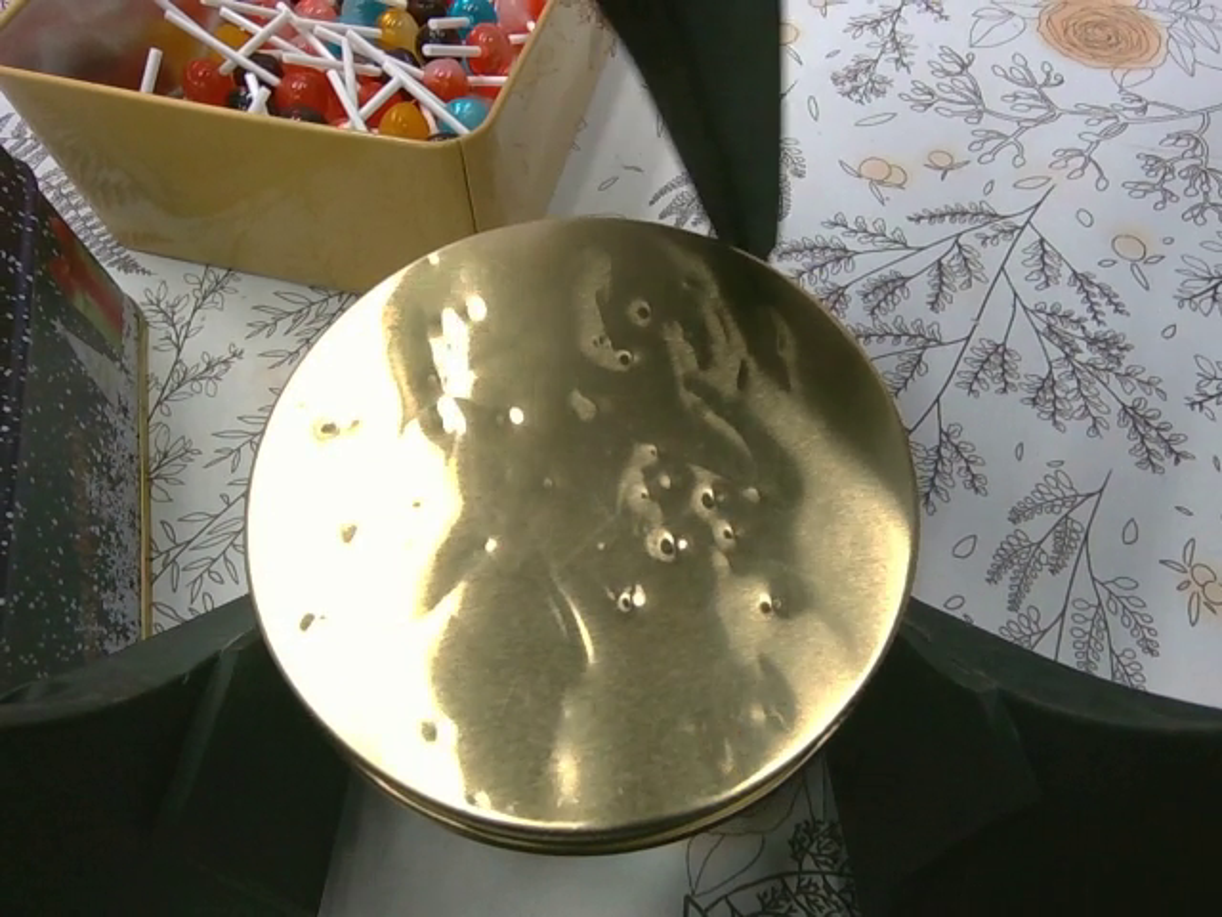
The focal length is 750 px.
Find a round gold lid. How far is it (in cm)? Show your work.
Pixel: (573, 526)
Opposite edges: (345, 746), (823, 311)
Size in pixels = sqrt((823 - 345)^2 + (746 - 311)^2) = 646 px
True size: about 7.8 cm
Depth = focal length * true size / size in pixels = 750 * 7.8 / 646 = 9.1 cm
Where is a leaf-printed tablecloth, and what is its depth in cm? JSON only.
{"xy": [1070, 383], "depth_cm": 17.7}
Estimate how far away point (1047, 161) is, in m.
0.213
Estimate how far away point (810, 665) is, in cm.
7.9
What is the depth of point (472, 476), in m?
0.091
